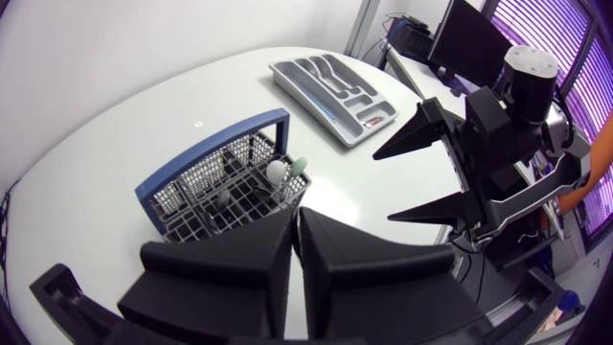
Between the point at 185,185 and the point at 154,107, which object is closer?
the point at 185,185

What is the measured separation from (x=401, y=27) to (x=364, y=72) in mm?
602

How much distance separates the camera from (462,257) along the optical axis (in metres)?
0.355

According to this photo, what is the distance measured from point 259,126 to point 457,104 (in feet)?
3.888

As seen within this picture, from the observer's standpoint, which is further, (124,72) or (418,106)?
(124,72)

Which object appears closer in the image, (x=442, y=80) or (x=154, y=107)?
(x=154, y=107)

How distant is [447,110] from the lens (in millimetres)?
860

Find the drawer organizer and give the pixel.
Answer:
(329,81)

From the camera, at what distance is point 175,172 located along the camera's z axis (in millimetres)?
186

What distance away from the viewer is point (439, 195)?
1.684 feet

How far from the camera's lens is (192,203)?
267 millimetres

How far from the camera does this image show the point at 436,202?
167 mm

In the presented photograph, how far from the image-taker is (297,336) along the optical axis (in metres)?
0.269

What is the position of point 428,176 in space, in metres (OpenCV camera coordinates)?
(0.381, 0.060, 0.548)

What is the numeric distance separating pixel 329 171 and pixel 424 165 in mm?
317

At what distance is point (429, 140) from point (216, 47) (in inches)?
29.09

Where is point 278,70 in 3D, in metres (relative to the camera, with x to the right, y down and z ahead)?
(-0.058, -0.257, 0.613)

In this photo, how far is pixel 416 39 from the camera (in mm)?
1049
